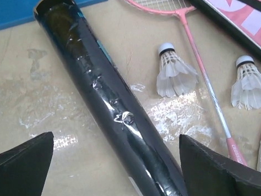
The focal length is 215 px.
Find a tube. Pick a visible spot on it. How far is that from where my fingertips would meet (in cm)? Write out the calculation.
Where the fingertips would meet: pixel (115, 137), depth ≈ 14.8 cm
Tube: pixel (107, 106), depth ≈ 28.3 cm
Ahead = object depth − fingertip depth = 28.3 − 14.8 = 13.5 cm
Right of the fingertips ≈ -1.9 cm
Down from the fingertips ≈ -1.9 cm
Straight-line distance = √(ahead² + right² + down²) = √(13.5² + (-1.9)² + (-1.9)²) = 13.8 cm
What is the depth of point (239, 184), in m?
0.070
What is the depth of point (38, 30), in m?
0.362
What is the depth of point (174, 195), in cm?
25.7
